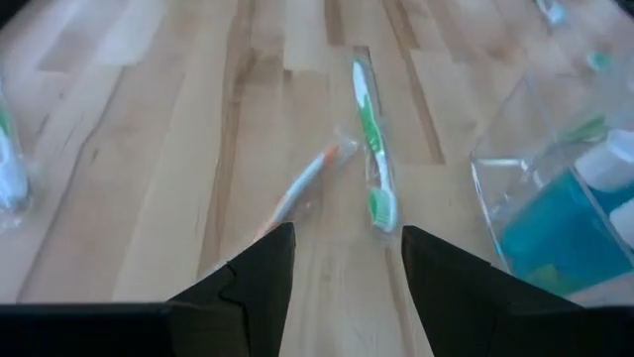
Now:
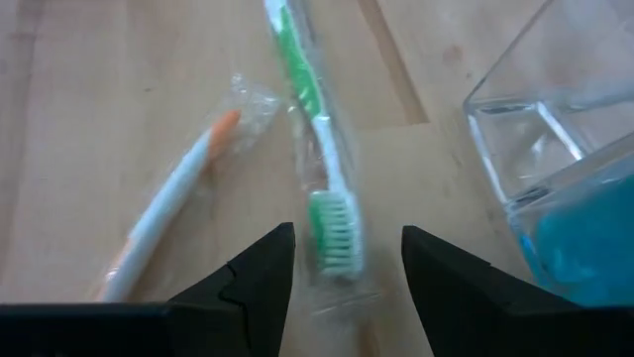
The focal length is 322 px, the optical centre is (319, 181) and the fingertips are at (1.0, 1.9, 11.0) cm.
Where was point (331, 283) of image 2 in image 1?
[376, 229]
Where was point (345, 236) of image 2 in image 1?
[386, 210]
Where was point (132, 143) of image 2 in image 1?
[285, 155]
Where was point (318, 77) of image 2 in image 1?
[381, 133]
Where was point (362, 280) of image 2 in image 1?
[392, 232]
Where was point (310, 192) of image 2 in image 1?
[371, 188]
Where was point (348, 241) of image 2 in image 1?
[388, 212]
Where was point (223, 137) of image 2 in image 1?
[329, 158]
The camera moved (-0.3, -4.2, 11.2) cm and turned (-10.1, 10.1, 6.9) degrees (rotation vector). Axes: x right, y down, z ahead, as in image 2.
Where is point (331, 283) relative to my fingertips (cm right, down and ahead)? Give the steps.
In image 1: (376, 229)
Lens distortion: small
Corrected for the turn = (376, 229) rotated by (10.1, -10.1, -6.9) degrees = (320, 168)
Disparity in y = 168 - 283 = -115 px
Pixels from centre = 168 - 181 = -13 px
Depth = (focal length × move down - pixels from centre × move ahead) / disparity = (322 × (-4.2) - (-13) × 11.2) / (-115) = (-1352.4 - (-145.6)) / (-115) = -1206.8 / (-115) = 10.5 cm
Right of the camera = (x - centre x) × depth / focal length = (331 - 319) × 10.5 / 322 = 0.4 cm
Down from the camera = (y - centre y) × depth / focal length = (283 - 181) × 10.5 / 322 = 3.3 cm
From the fingertips = (right, down, depth) - fingertips = (0.4, 3.3, 10.5) - (1.0, 1.9, 11.0) = (-0.6, 1.4, -0.5) cm
Between the fingers? maybe
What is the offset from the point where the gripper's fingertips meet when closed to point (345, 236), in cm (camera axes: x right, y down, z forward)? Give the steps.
In image 1: (386, 210)
Lens distortion: small
Corrected for the turn = (386, 210) rotated by (10.1, -10.1, -6.9) degrees = (328, 148)
Disparity in y = 148 - 236 = -88 px
Pixels from centre = 148 - 181 = -33 px
Depth = (focal length × move down - pixels from centre × move ahead) / disparity = (322 × (-4.2) - (-33) × 11.2) / (-88) = (-1352.4 - (-369.6)) / (-88) = -982.8 / (-88) = 11.2 cm
Right of the camera = (x - centre x) × depth / focal length = (345 - 319) × 11.2 / 322 = 0.9 cm
Down from the camera = (y - centre y) × depth / focal length = (236 - 181) × 11.2 / 322 = 1.9 cm
From the fingertips = (right, down, depth) - fingertips = (0.9, 1.9, 11.2) - (1.0, 1.9, 11.0) = (-0.1, 0.0, 0.2) cm
Between the fingers? yes
